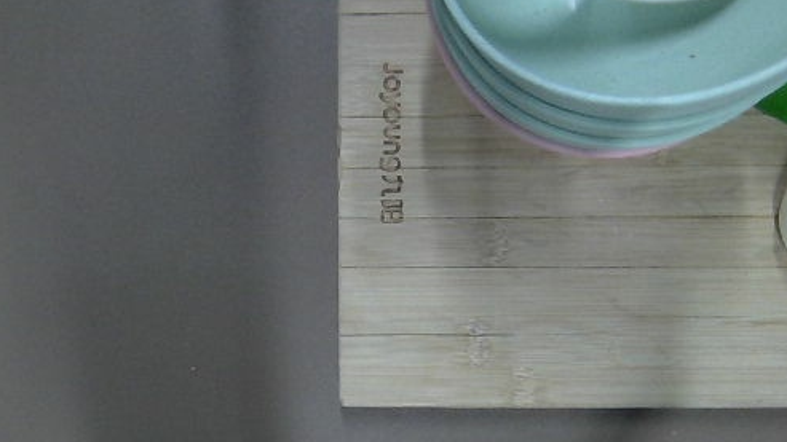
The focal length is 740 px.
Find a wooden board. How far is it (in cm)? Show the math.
Location: (530, 278)
Opposite edges: (340, 191), (783, 191)
Apparent span = 783 - 340 = 443 px
True span ~ 19.6 cm
Depth = focal length * true span / apparent span = 740 * 19.6 / 443 = 32.7 cm
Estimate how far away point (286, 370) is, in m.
0.351
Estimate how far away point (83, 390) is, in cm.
35.7
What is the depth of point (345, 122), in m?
0.332
